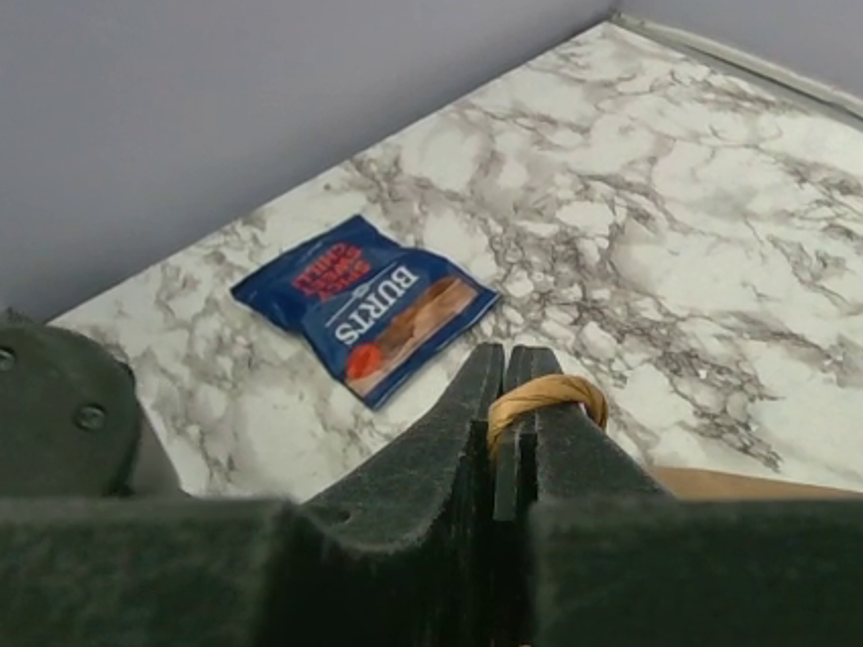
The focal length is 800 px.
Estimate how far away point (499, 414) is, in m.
0.106
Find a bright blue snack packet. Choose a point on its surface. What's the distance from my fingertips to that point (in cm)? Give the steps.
Where the fingertips would meet: pixel (510, 358), depth ≈ 14.9 cm
Bright blue snack packet: pixel (377, 306), depth ≈ 64.1 cm
Ahead = object depth - fingertip depth = 64.1 - 14.9 = 49.2 cm
Right of the fingertips ≈ -12.9 cm
Down from the fingertips ≈ 1.9 cm
Straight-line distance = √(ahead² + right² + down²) = √(49.2² + (-12.9)² + 1.9²) = 50.9 cm
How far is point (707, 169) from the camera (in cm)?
73.0
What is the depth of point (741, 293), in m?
0.613
